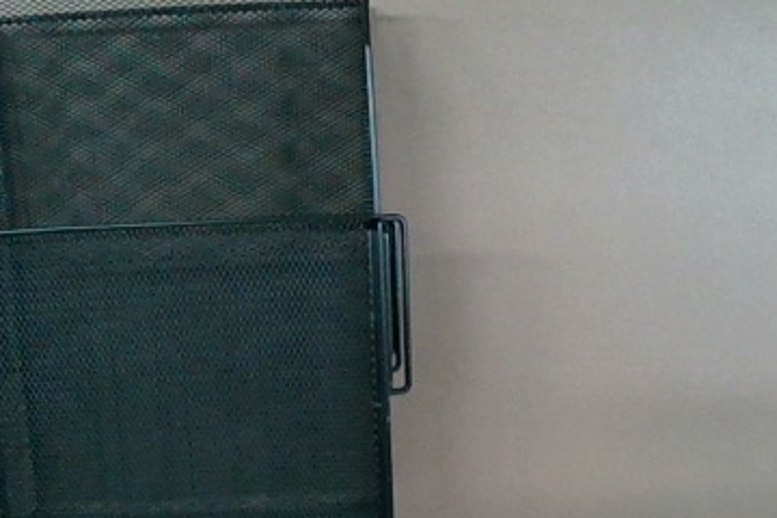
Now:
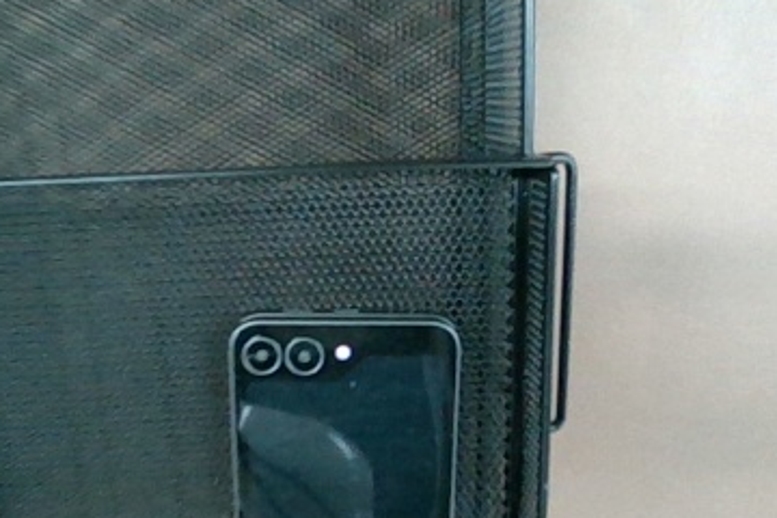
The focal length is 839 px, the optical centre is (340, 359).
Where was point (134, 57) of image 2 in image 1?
[146, 167]
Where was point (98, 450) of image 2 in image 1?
[113, 440]
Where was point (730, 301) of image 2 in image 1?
[566, 331]
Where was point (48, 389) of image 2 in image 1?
[80, 395]
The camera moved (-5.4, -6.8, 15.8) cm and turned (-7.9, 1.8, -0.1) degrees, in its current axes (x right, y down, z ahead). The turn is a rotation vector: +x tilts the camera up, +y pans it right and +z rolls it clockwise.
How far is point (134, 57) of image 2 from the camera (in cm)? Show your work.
Match in image 1: (146, 167)
Lens distortion: small
Without the rotation = (146, 167) rotated by (7.9, -1.8, 0.1) degrees = (109, 38)
Parallax in x = 109 - 134 = -25 px
Pixels from centre = 109 - 340 = -231 px
Depth = (focal length * move right - pixels from centre * move ahead) / parallax = (839 * (-5.4) - (-231) * 15.8) / (-25) = (-4530.6 - (-3649.8)) / (-25) = -880.8 / (-25) = 35.2 cm
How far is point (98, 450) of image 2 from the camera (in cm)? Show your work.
Match in image 1: (113, 440)
Lens distortion: small
Without the rotation = (113, 440) rotated by (7.9, -1.8, 0.1) degrees = (85, 324)
Parallax in y = 324 - 450 = -126 px
Pixels from centre = 324 - 359 = -35 px
Depth = (focal length * move down - pixels from centre * move ahead) / parallax = (839 * (-6.8) - (-35) * 15.8) / (-126) = (-5705.2 - (-553)) / (-126) = -5152.2 / (-126) = 40.9 cm
